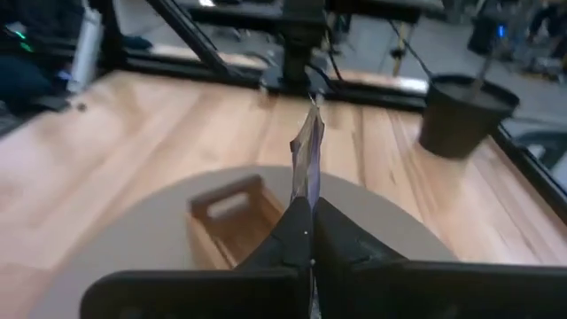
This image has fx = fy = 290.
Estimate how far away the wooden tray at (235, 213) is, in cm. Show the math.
Actual span ~ 8.4 cm
Edge pixels: (190, 241), (283, 206)
Apparent span = sqrt((283 - 190)**2 + (241 - 206)**2) = 99 px
Distance from the camera = focal length * actual span / apparent span = 290 * 8.4 / 99 = 24.6 cm
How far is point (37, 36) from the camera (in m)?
0.62
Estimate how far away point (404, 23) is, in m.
0.83
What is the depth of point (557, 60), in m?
3.31
